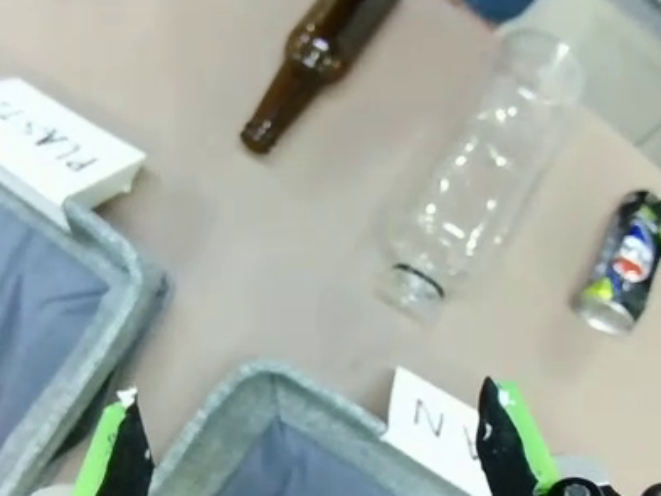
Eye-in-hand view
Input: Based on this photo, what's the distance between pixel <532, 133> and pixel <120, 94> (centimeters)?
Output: about 33.6 cm
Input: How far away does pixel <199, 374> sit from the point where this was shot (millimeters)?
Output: about 413 mm
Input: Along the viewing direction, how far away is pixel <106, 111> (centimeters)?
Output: about 44.0 cm
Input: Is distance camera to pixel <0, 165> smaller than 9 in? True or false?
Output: false
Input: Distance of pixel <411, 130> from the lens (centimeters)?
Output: about 47.5 cm
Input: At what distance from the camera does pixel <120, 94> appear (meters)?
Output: about 0.444 m
